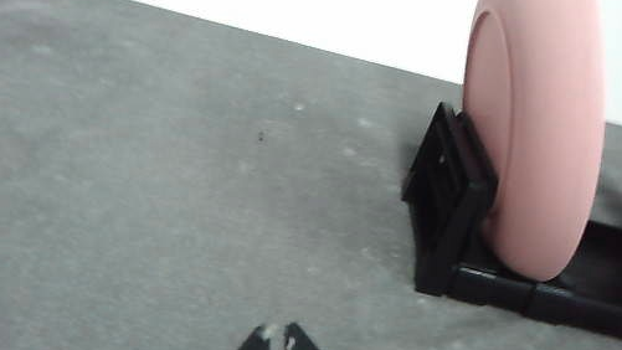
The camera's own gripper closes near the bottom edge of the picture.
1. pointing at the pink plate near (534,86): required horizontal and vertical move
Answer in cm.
11.6 cm to the right, 3.2 cm up
